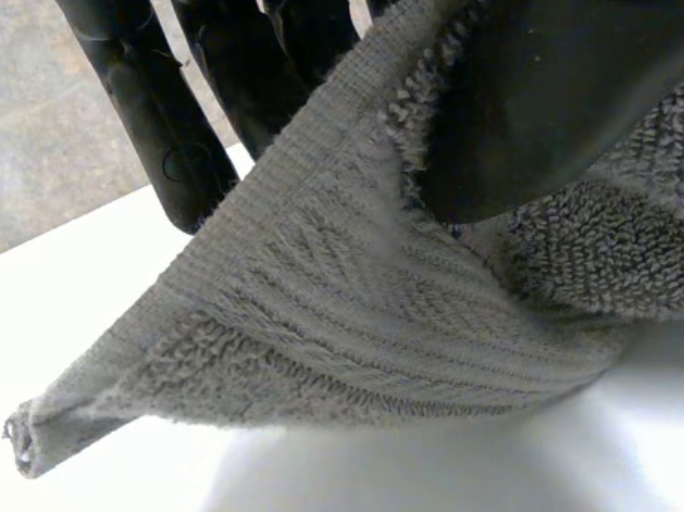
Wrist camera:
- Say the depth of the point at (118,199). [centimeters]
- 64.2 cm
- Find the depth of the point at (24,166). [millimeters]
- 619 mm
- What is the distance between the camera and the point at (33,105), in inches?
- 23.6 in
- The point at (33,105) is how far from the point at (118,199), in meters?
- 0.124 m
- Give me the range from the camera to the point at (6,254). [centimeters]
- 62.3 cm
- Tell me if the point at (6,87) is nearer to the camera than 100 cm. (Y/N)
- Y
